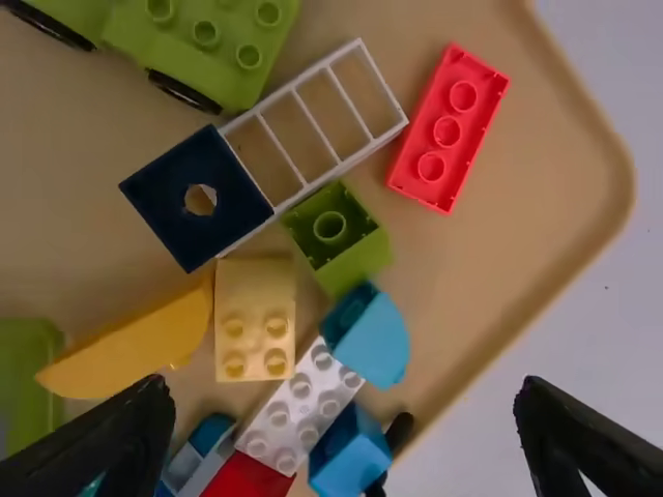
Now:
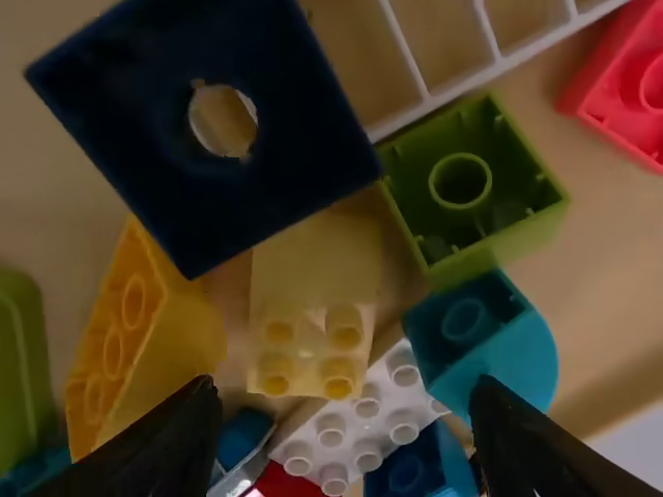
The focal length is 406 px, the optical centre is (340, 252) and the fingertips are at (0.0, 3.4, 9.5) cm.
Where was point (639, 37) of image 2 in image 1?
[410, 145]
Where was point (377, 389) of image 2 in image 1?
[307, 376]
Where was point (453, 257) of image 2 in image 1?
[328, 264]
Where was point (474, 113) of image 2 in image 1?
[334, 191]
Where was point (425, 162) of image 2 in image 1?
[311, 219]
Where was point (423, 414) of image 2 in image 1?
[342, 393]
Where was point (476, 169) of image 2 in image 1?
[337, 219]
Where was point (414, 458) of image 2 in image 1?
[342, 430]
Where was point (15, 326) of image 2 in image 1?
[48, 355]
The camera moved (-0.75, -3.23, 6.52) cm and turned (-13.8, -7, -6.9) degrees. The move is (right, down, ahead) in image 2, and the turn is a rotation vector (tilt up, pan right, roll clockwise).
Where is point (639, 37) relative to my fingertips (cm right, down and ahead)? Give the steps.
Match in image 1: (410, 145)
Lens distortion: small
Corrected for the turn = (410, 145) rotated by (13.8, 7, 6.9) degrees = (493, 39)
Shift in x = 493 − 639 = -146 px
Pixels from centre = 493 − 340 = 153 px
Depth = (focal length × move right − pixels from centre × move ahead) / shift = (406 × (-0.75) − 153 × 6.52) / (-146) = (-304.5 − 997.56) / (-146) = -1302.06 / (-146) = 8.9 cm
Right of the camera = (x − centre x) × depth / focal length = (639 − 340) × 8.9 / 406 = 6.6 cm
Down from the camera = (y − centre y) × depth / focal length = (37 − 252) × 8.9 / 406 = -4.7 cm
Offset = (right, down, depth) − fingertips = (6.6, -4.7, 8.9) − (0.0, 3.4, 9.5) = (6.6, -8.1, -0.6) cm
Is that point where the fingertips would close? no
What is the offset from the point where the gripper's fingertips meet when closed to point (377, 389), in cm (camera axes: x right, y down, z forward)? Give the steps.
Match in image 1: (307, 376)
Lens distortion: small
Corrected for the turn = (307, 376) rotated by (13.8, 7, 6.9) degrees = (349, 273)
Shift in y = 273 − 389 = -116 px
Pixels from centre = 273 − 252 = 21 px
Depth = (focal length × move down − pixels from centre × move ahead) / shift = (406 × (-3.23) − 21 × 6.52) / (-116) = (-1311.38 − 136.92) / (-116) = -1448.3 / (-116) = 12.5 cm
Right of the camera = (x − centre x) × depth / focal length = (377 − 340) × 12.5 / 406 = 1.1 cm
Down from the camera = (y − centre y) × depth / focal length = (389 − 252) × 12.5 / 406 = 4.2 cm
Offset = (right, down, depth) − fingertips = (1.1, 4.2, 12.5) − (0.0, 3.4, 9.5) = (1.1, 0.8, 3.0) cm
Is that point where the fingertips would close? no
